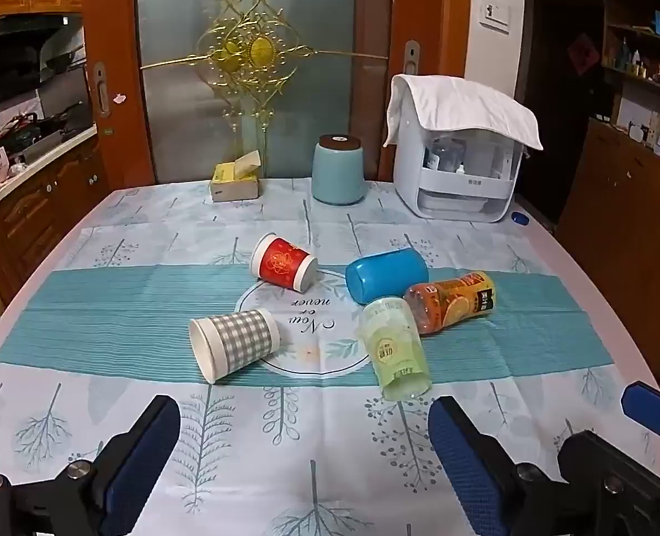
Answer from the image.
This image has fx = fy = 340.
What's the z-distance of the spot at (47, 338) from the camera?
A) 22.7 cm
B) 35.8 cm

B) 35.8 cm

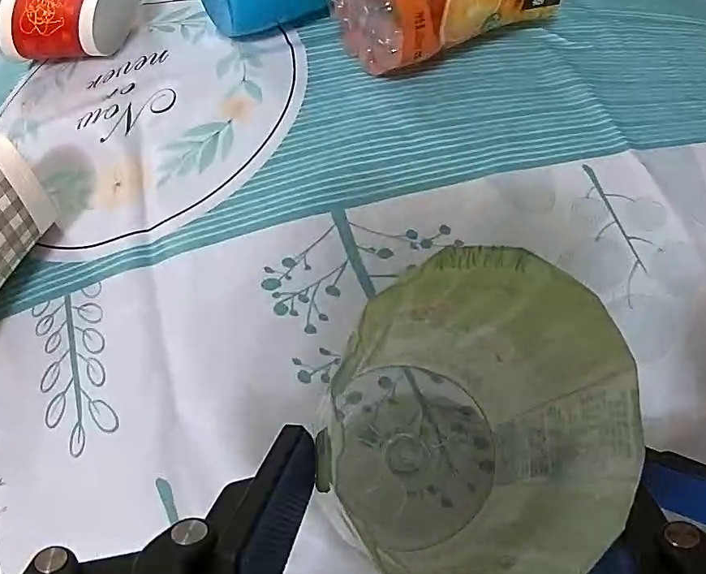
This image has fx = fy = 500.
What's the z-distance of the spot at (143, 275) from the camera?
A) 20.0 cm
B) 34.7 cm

A) 20.0 cm

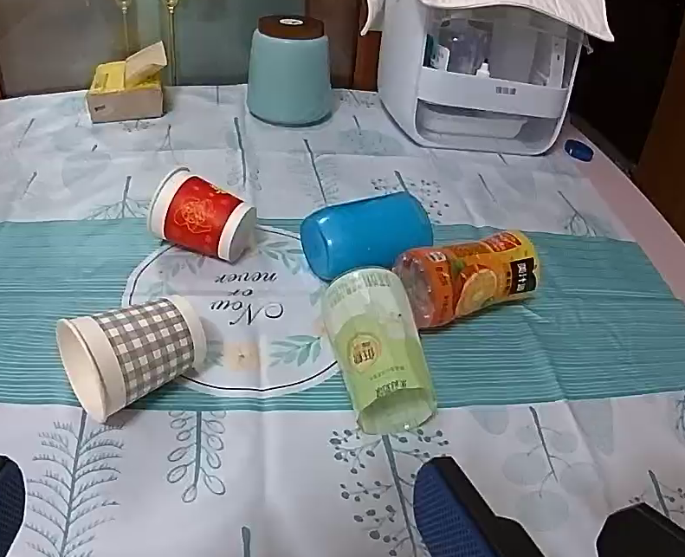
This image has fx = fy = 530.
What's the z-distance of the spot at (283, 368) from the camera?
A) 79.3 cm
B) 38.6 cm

B) 38.6 cm

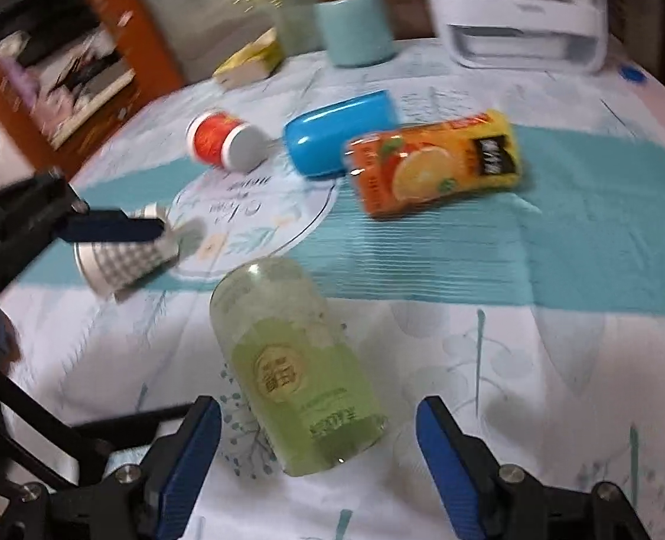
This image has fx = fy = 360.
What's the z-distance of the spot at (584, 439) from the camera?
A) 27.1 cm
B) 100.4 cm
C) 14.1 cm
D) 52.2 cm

C) 14.1 cm

